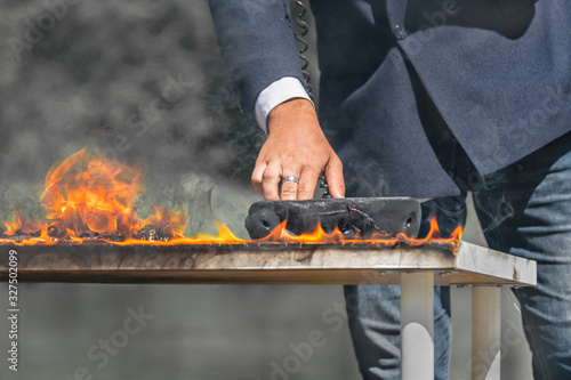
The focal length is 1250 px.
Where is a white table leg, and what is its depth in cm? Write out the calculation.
Pixel: (417, 325)
Endpoints: (417, 272), (417, 379)
Apparent size = 379 − 272 = 107 px
Real size ≈ 13.0 cm
Depth = focal length × real size / apparent size = 1250 × 13.0 / 107 = 151.9 cm
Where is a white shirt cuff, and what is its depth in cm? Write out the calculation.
Pixel: (278, 97)
Endpoints: (256, 115), (298, 80)
Apparent size = √((298 − 256)² + (115 − 80)²) = 55 px
Real size ≈ 8.5 cm
Depth = focal length × real size / apparent size = 1250 × 8.5 / 55 = 193.2 cm
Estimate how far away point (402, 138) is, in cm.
208.1
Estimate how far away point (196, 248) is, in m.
1.481
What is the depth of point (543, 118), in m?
1.967
